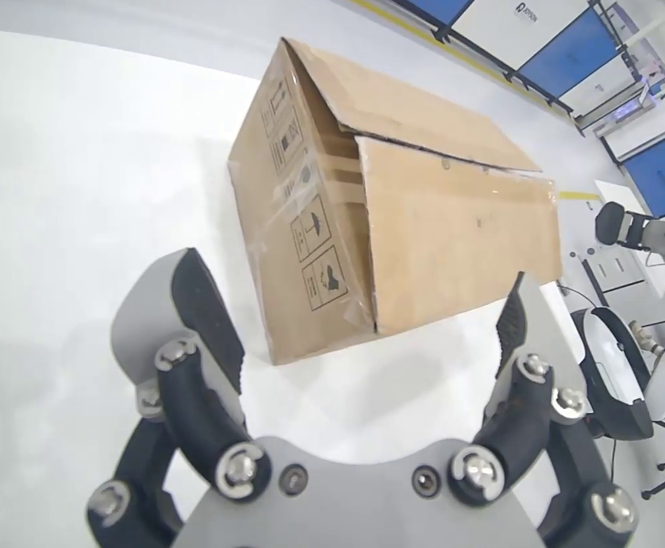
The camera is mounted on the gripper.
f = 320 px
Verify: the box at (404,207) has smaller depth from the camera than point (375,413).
yes
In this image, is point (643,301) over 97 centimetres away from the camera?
yes
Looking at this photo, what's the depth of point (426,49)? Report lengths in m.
About 2.414 metres.
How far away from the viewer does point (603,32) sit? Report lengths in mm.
About 2867 millimetres from the camera.
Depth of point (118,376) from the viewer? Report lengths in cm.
Roughly 25.2 centimetres from the viewpoint.
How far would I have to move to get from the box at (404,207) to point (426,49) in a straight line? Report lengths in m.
Roughly 2.944 metres in a straight line.
